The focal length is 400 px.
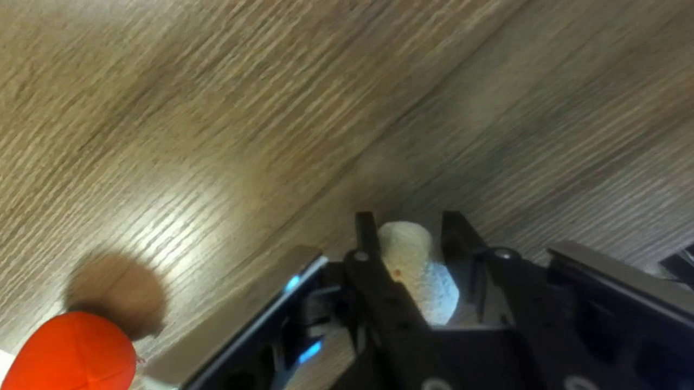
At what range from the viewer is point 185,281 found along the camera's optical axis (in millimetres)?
196

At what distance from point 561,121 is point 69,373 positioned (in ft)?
0.745

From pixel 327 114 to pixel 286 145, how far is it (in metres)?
0.022

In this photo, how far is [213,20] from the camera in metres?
0.138

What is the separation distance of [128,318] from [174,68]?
13.5cm

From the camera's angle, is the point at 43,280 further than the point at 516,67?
Yes

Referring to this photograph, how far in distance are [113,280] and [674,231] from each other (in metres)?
0.273

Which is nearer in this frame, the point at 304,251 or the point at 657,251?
the point at 304,251

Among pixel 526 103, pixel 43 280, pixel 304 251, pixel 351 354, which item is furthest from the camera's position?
pixel 351 354

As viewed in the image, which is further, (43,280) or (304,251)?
(43,280)

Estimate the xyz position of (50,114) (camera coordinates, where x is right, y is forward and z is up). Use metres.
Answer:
(-0.113, 0.152, 0.031)

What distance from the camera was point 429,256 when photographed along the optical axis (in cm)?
16.4

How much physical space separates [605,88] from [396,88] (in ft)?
0.270

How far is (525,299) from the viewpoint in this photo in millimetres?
98

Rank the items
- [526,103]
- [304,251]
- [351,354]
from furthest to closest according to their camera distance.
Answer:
1. [351,354]
2. [526,103]
3. [304,251]

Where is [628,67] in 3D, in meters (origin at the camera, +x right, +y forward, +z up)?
(0.108, 0.152, 0.049)

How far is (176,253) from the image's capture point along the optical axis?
7.35 inches

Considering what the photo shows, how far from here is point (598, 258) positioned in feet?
0.392

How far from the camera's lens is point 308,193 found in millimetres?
174

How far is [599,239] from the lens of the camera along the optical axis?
19.3cm

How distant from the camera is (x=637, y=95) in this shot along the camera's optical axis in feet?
0.518

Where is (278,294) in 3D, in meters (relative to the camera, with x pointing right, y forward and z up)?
(-0.019, 0.108, -0.027)

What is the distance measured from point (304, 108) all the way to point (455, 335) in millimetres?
101
